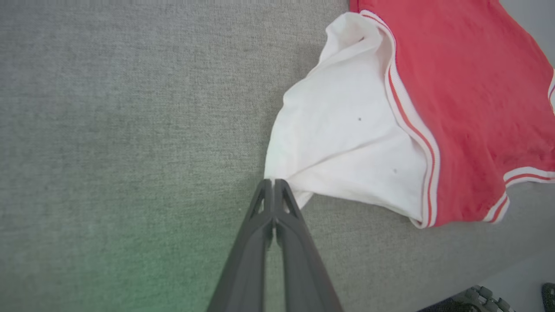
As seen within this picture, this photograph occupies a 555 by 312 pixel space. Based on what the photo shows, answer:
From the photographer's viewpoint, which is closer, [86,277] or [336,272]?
[86,277]

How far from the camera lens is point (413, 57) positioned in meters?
0.160

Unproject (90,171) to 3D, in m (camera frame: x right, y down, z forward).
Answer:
(-0.084, 0.010, 0.092)

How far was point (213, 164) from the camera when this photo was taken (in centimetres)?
10.7

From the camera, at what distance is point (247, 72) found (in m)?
0.123

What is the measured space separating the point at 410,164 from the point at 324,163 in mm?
62

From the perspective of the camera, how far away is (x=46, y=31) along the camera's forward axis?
0.325 feet

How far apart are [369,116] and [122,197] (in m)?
0.140

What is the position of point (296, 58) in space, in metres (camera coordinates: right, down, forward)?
(0.012, -0.057, 0.135)

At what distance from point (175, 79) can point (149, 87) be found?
0.013 m

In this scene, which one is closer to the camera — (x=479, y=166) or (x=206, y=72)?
(x=206, y=72)

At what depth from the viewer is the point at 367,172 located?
126mm

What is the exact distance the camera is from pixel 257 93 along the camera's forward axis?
0.122 metres

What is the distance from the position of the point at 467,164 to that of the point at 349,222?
112 mm

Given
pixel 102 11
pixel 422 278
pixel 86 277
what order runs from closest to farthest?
1. pixel 86 277
2. pixel 102 11
3. pixel 422 278

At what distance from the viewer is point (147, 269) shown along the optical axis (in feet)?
0.299

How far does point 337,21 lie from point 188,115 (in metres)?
0.101

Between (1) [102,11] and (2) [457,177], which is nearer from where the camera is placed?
(1) [102,11]

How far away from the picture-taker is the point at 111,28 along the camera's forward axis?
108 mm

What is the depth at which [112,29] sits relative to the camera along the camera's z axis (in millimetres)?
108

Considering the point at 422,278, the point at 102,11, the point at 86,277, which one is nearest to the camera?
the point at 86,277

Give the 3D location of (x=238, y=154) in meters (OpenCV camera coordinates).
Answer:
(-0.020, 0.003, 0.112)

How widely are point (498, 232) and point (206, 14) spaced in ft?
0.932
